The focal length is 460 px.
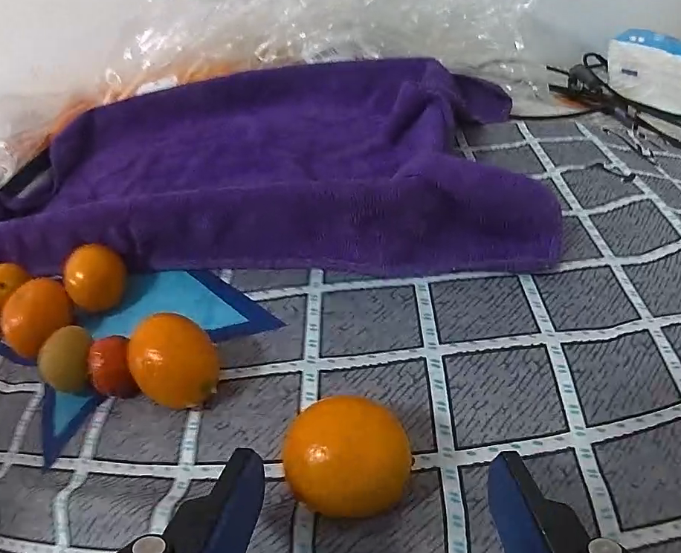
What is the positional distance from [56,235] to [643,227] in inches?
11.69

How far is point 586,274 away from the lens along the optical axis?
0.170 m

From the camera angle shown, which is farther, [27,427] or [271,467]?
[27,427]

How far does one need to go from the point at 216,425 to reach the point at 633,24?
22.95 inches

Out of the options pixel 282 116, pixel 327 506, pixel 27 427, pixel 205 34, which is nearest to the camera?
pixel 327 506

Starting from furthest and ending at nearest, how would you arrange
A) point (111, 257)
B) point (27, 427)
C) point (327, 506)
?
point (111, 257) > point (27, 427) > point (327, 506)

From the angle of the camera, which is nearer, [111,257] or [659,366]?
[659,366]

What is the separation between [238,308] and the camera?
0.188 metres

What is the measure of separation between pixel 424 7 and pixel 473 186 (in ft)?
0.975

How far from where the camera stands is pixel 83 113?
0.379 m

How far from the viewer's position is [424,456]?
125 mm

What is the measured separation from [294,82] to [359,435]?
308 millimetres

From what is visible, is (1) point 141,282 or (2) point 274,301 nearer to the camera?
(2) point 274,301

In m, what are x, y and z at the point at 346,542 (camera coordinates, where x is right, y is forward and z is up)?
(0.001, 0.107, -0.070)

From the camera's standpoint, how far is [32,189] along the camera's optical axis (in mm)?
310

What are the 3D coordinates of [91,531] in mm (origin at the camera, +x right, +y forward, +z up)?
(-83, 115, -78)

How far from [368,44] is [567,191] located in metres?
0.230

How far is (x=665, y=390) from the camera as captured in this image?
0.121 meters

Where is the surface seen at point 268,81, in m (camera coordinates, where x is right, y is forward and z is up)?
(-0.060, 0.348, 0.160)

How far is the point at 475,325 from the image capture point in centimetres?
16.0

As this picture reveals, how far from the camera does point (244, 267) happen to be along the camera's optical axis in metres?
0.205

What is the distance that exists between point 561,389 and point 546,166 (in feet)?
0.497

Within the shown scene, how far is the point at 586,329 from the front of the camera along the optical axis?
14.8 cm
